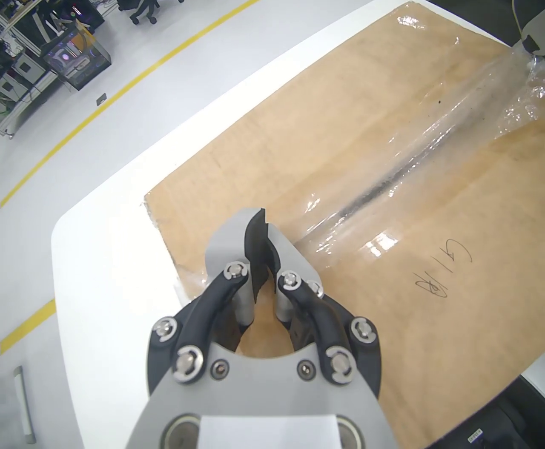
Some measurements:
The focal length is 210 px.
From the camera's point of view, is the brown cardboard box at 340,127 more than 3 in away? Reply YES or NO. YES
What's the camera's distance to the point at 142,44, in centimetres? Estimated at 183.1 cm.
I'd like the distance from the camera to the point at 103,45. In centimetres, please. Roughly 208.2 cm.
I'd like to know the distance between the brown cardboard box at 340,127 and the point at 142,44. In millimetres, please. Roughly 2694 mm in a straight line.
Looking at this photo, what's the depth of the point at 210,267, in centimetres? It's roughly 10.3 cm from the lens.
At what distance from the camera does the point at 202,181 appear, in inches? Its depth is about 6.6 in.
